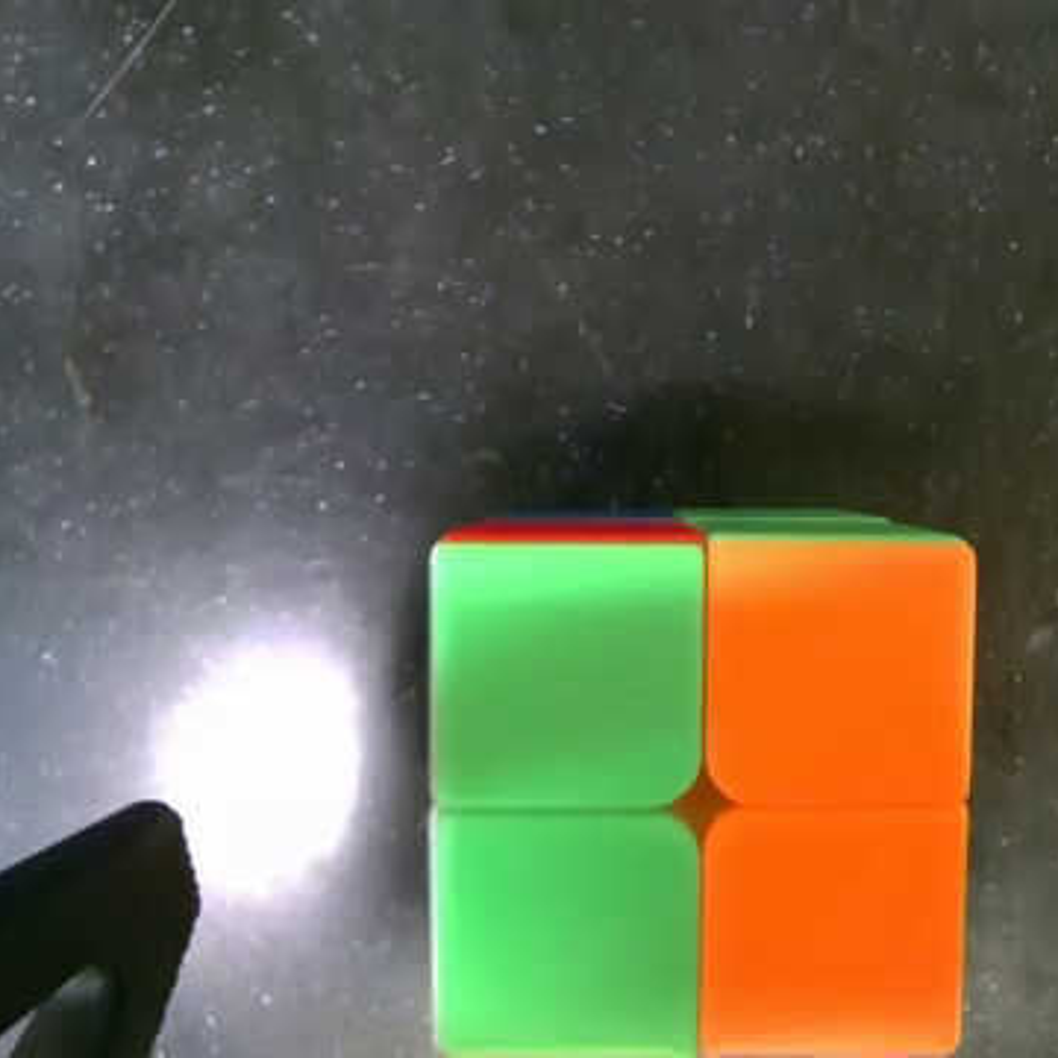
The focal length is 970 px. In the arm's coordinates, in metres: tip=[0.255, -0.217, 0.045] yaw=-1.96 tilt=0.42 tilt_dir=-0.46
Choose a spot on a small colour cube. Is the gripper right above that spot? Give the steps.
Small colour cube: pixel (703, 780)
Going straight down, the gripper lands at: (647, 833)
Offset right in the picture ≈ 0.005 m
Offset up in the picture ≈ 0.009 m
Picture right, in the arm's axes = (cos(yaw), sin(yaw)) = (cos(-1.96), sin(-1.96)) = (-0.379, -0.925)
Picture up, in the arm's axes = (-sin(yaw), cos(yaw)) = (0.925, -0.379)
Move = offset right × picture right + offset up × picture up = 0.005 × (-0.379, -0.925) + 0.009 × (0.925, -0.379) = (0.006, -0.008) m
Target = tip + move = (0.255, -0.217) + (0.006, -0.008) = (0.261, -0.225) m
Distance to move = √(0.006² + (-0.008)²) = 0.010 m
Lined up (within 0.02 m)? 0.010 < 0.02, so yes
